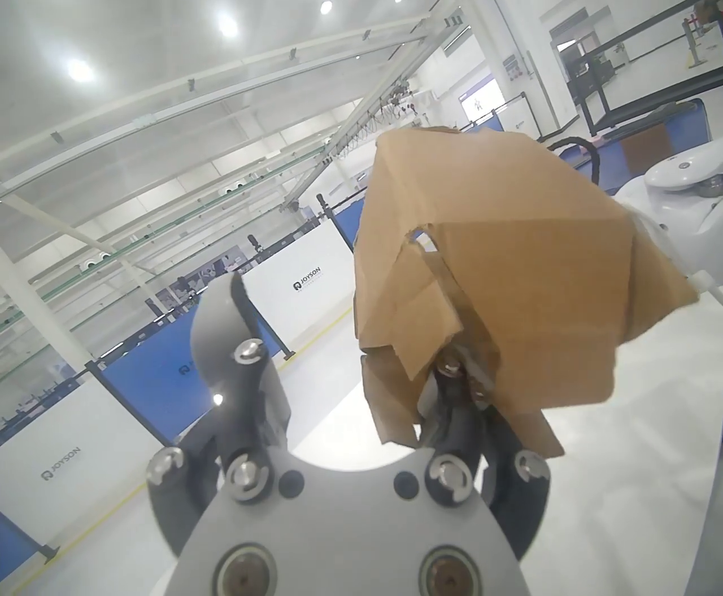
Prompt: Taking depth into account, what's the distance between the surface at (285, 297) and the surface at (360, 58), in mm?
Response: 5476 millimeters.

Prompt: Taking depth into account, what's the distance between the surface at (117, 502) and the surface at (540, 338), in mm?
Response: 3884 millimeters.

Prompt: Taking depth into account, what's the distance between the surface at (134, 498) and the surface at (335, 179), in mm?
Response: 6469 millimeters.

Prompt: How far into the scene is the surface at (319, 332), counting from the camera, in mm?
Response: 3494 millimeters.

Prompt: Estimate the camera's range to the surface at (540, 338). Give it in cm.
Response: 8.5 centimeters.

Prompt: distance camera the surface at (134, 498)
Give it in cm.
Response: 234.1 centimeters.

